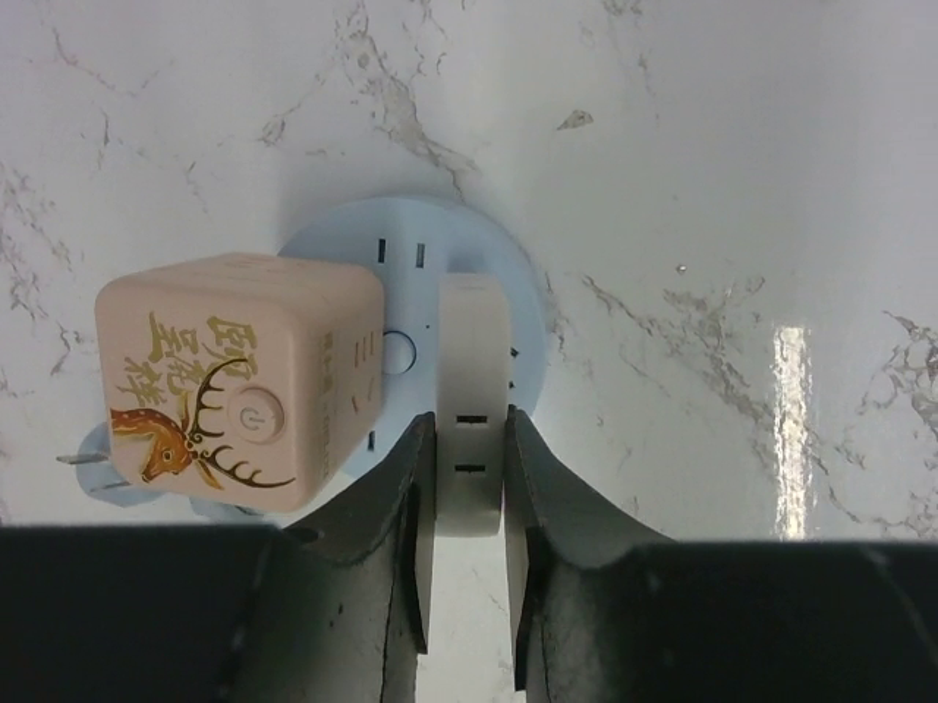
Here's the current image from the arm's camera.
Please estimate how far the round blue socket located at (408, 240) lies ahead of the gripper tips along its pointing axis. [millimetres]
75

